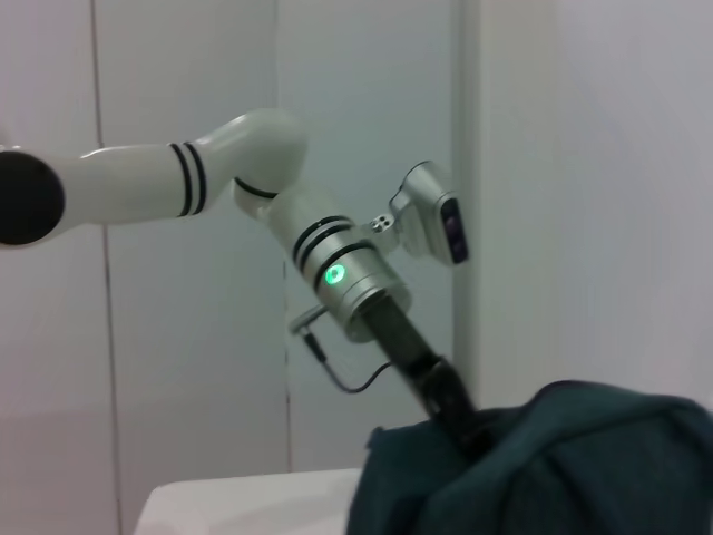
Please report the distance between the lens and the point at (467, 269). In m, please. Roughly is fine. That's 1.46 metres.
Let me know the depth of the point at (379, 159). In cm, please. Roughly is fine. I'd say 145 centimetres.
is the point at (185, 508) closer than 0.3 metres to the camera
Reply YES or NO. NO.
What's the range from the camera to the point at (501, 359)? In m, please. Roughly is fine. The point at (501, 359) sits about 1.27 metres away.
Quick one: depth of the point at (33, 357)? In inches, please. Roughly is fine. 54 inches or so.
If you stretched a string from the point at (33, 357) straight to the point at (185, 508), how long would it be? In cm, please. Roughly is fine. Around 89 centimetres, point to point.
